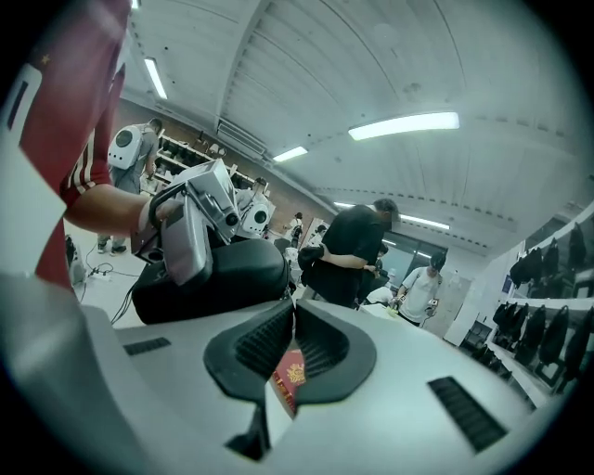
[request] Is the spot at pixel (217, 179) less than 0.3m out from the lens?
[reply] yes
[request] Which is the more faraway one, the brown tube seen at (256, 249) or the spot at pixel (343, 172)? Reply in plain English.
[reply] I can't tell, because I don't see any brown tube.
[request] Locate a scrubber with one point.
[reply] I don't see any scrubber in this image.
